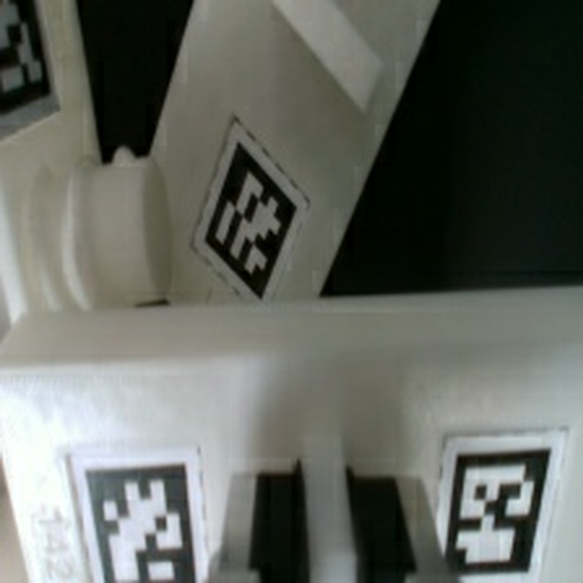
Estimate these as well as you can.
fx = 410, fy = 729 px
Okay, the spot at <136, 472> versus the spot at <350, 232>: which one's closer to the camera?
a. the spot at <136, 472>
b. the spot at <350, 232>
a
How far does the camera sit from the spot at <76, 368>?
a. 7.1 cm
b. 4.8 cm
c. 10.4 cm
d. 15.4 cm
a
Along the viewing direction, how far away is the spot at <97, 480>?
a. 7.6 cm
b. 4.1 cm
a
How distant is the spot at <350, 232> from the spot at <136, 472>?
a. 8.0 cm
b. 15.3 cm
a
